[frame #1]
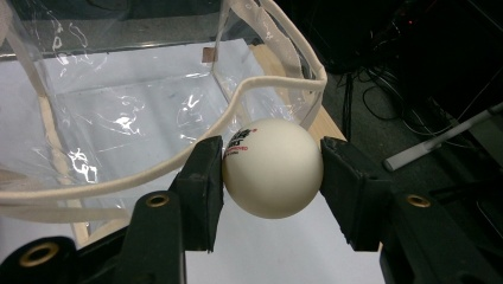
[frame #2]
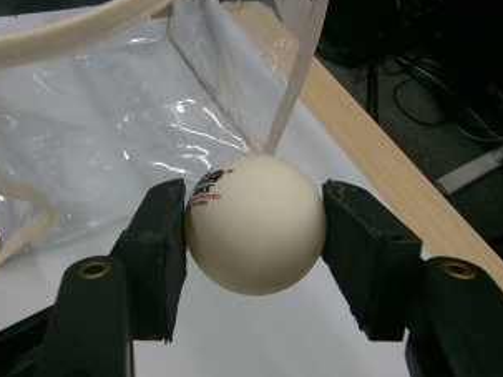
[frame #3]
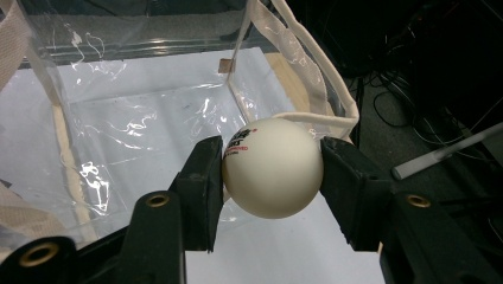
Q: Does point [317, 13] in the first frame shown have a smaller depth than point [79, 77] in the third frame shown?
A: No.
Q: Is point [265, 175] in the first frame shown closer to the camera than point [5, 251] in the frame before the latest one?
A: Yes.
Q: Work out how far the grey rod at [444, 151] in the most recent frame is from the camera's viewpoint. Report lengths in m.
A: 1.39 m.
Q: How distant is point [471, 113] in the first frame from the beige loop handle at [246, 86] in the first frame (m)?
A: 1.73 m.
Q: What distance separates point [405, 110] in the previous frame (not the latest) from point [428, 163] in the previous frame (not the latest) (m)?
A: 0.26 m.
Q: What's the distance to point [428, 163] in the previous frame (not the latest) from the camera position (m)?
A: 1.39 m.
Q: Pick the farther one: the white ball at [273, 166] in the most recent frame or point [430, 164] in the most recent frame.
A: Point [430, 164] in the most recent frame.
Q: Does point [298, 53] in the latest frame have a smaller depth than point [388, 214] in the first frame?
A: No.
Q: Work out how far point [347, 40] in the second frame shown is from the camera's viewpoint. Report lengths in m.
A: 1.56 m.
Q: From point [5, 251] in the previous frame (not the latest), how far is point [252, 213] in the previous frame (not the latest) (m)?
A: 0.23 m.
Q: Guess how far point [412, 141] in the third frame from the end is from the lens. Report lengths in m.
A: 1.48 m.
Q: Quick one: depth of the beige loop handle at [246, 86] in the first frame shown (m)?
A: 0.18 m.
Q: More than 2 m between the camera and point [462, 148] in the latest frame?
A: No.
